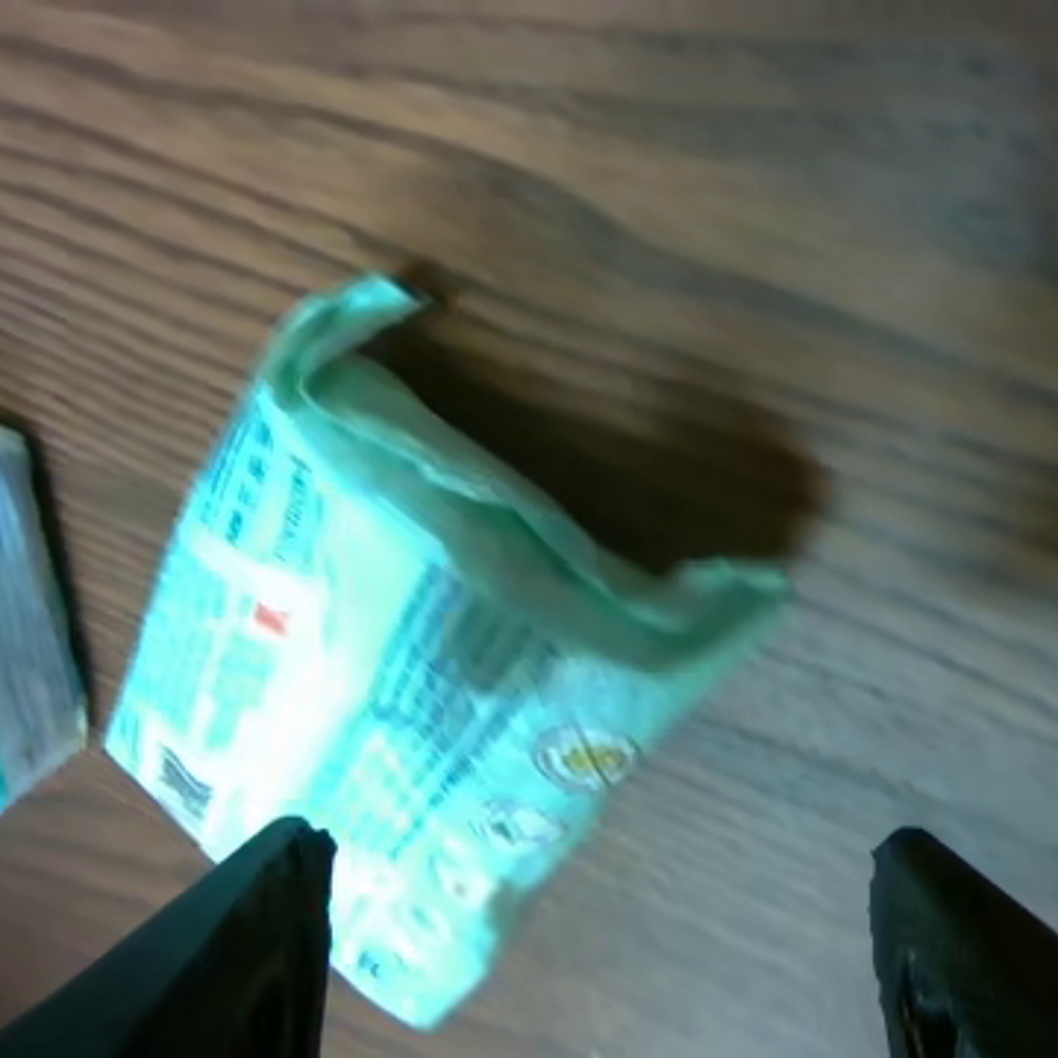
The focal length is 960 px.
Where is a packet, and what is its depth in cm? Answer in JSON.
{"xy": [398, 677], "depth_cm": 11.6}
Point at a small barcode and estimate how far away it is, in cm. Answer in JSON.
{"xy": [186, 780], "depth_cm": 15.0}
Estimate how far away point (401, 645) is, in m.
0.114
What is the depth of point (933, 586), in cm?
11.5
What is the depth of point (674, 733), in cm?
14.0
